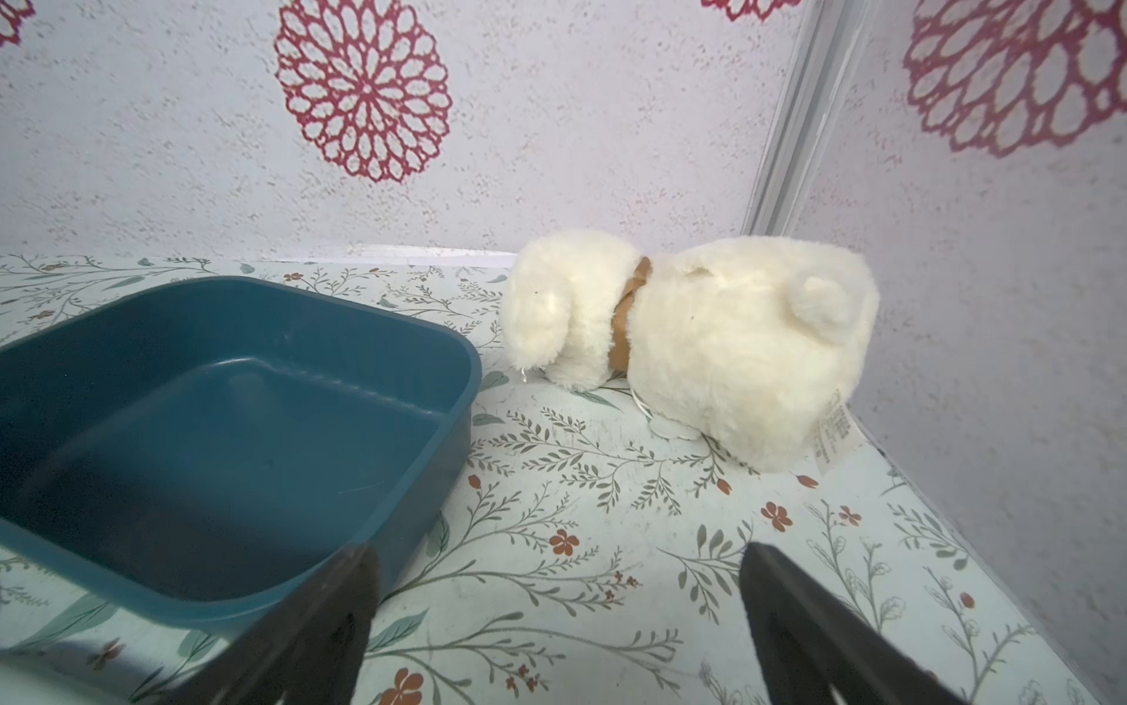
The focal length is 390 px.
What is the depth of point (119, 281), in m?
0.396
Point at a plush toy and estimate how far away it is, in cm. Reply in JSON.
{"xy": [734, 326], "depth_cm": 19.5}
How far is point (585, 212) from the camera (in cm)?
48.6
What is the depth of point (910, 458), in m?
0.322
